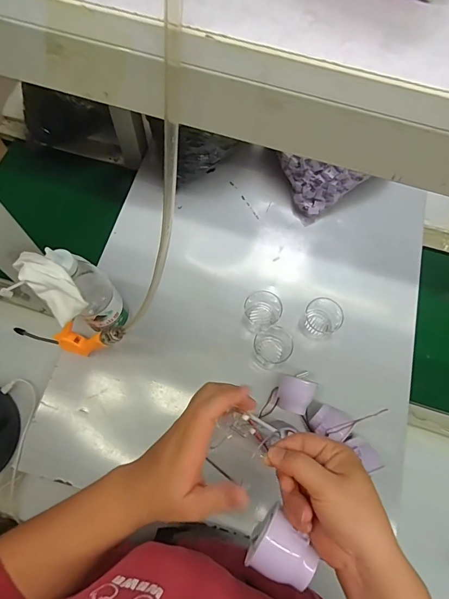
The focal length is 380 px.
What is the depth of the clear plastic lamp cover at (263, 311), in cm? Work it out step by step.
Opposite edges: (261, 289), (261, 331)
Physical size ≈ 6.9 cm
Size in the image = 331 − 289 = 42 px
Distance from the camera = focal length × physical size / size in the image = 380 × 6.9 / 42 = 62.4 cm
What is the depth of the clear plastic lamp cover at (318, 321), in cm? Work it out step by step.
Opposite edges: (300, 320), (343, 320)
Physical size ≈ 7.1 cm
Size in the image = 343 − 300 = 43 px
Distance from the camera = focal length × physical size / size in the image = 380 × 7.1 / 43 = 62.7 cm
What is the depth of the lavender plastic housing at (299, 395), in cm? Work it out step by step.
Opposite edges: (277, 383), (314, 394)
Physical size ≈ 5.8 cm
Size in the image = √((314 − 277)² + (394 − 383)²) = 39 px
Distance from the camera = focal length × physical size / size in the image = 380 × 5.8 / 39 = 56.5 cm
